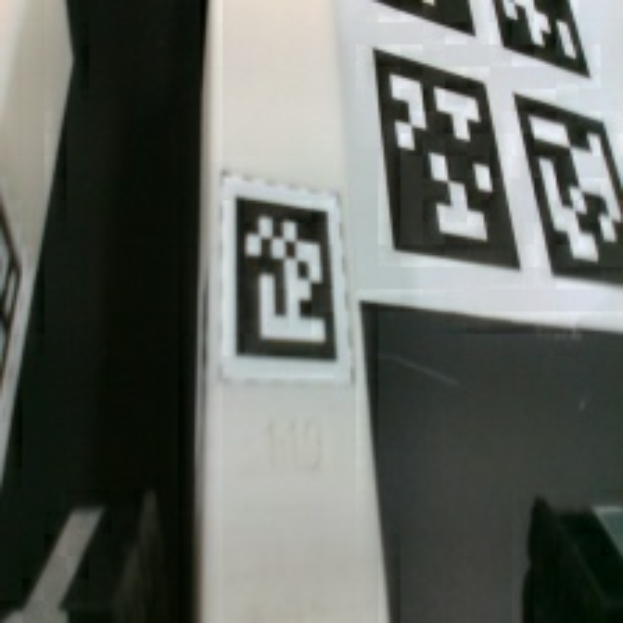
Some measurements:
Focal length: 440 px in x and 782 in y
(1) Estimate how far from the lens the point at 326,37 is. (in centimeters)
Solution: That's 10.8 cm.
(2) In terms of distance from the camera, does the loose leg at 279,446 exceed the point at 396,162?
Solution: no
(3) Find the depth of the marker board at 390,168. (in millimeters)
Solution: 145 mm, roughly.
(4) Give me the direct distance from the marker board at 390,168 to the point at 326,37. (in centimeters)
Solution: Best guess: 4.5 cm.
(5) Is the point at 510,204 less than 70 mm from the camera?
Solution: no
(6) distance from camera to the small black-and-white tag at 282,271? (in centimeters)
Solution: The depth is 8.7 cm.
